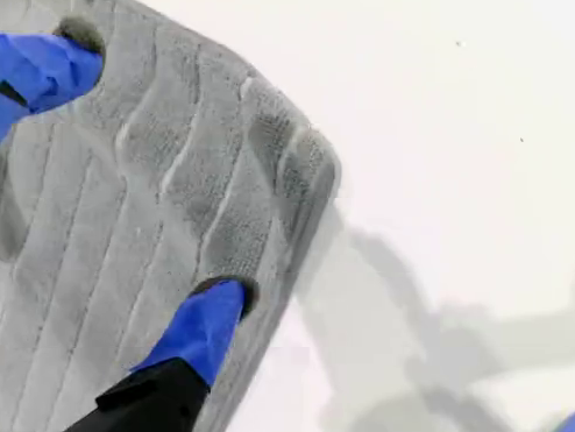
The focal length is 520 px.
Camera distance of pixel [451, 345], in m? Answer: 0.19 metres from the camera.
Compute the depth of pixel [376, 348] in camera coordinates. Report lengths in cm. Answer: 20 centimetres or so.
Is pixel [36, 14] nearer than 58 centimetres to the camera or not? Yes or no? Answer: yes
